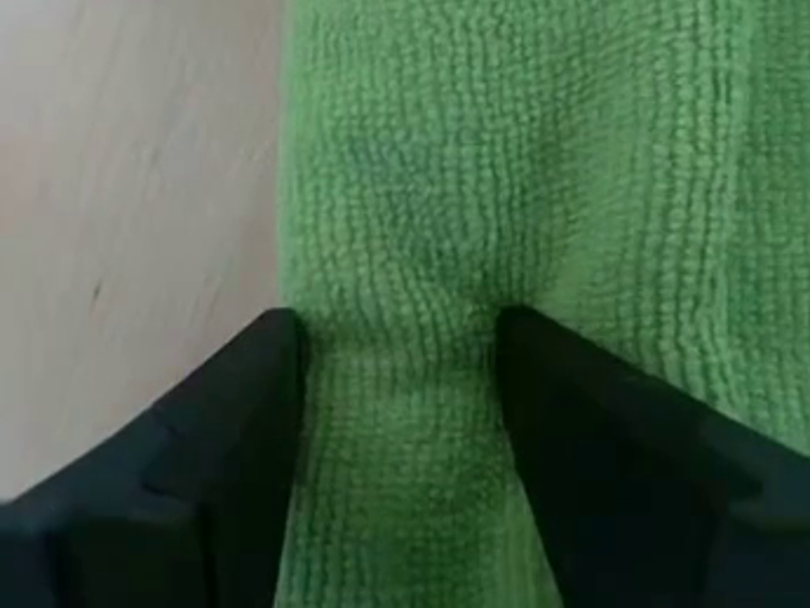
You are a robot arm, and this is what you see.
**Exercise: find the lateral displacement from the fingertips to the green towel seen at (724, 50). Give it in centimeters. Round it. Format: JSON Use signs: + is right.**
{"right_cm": 4}

